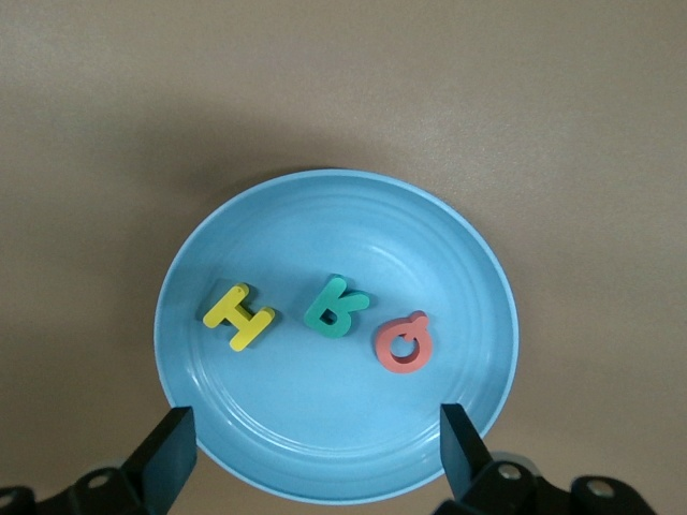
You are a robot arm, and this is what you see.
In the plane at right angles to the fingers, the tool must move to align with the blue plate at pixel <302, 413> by 1.5 cm to the left and 4.6 cm down.
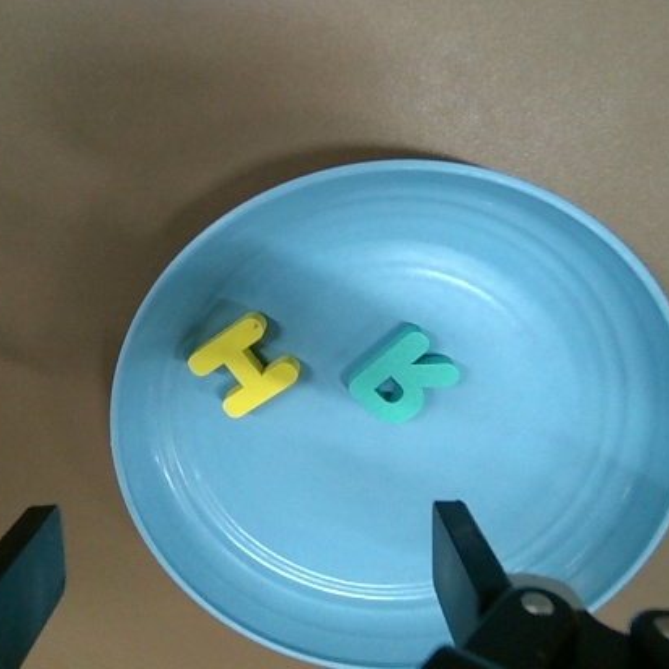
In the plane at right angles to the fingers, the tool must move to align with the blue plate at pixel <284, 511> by 0.9 cm to the right and 3.9 cm down.
